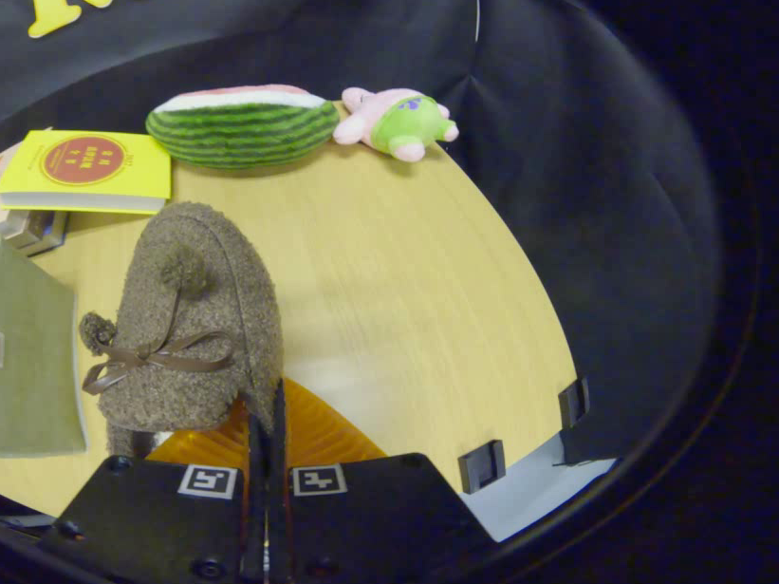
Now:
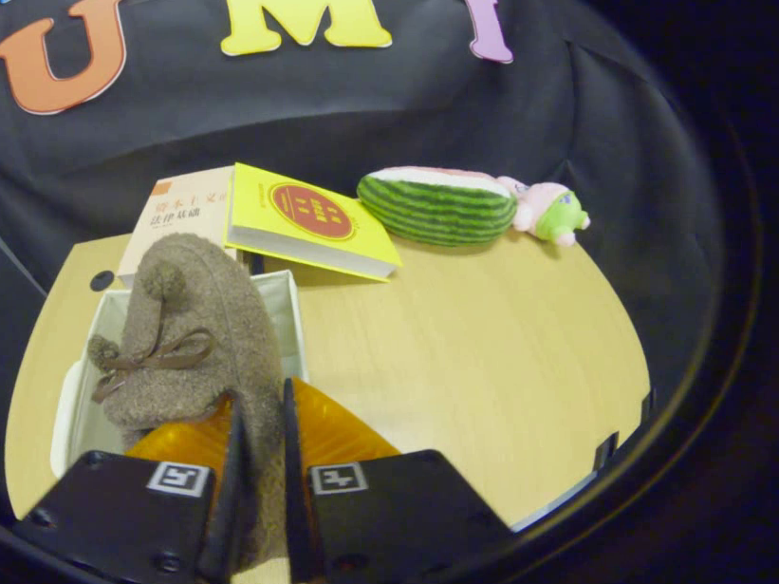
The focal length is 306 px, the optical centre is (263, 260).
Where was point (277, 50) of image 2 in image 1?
[79, 20]
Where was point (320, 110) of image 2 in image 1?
[124, 58]
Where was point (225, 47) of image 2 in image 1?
[32, 33]
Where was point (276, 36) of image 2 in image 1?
[76, 8]
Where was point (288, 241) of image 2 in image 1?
[45, 195]
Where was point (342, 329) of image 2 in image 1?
[103, 268]
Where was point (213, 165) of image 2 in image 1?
[45, 130]
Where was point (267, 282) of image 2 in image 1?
out of view
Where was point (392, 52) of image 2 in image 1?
out of view
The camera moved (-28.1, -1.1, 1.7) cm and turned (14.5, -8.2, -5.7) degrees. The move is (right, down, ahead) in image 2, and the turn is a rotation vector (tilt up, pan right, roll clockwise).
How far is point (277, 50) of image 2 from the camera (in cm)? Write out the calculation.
In image 1: (79, 20)
Lens distortion: too large to triangulate
Depth by eye ≈ 45.2 cm
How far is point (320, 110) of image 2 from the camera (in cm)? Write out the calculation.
In image 1: (124, 58)
Lens distortion: too large to triangulate
Depth by eye ≈ 54.6 cm
